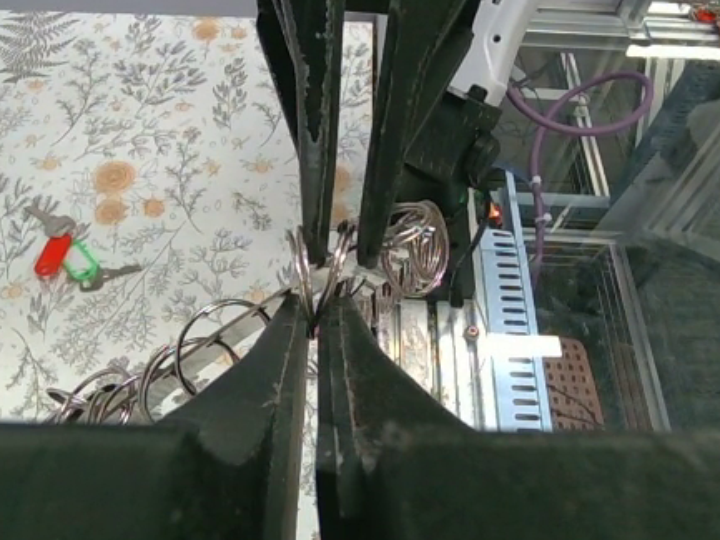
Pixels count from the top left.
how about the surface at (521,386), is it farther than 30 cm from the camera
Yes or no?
Yes
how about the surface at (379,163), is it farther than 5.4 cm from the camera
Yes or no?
Yes
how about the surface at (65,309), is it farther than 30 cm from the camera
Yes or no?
Yes
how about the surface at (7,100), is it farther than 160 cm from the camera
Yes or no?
No
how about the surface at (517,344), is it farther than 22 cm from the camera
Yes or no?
Yes
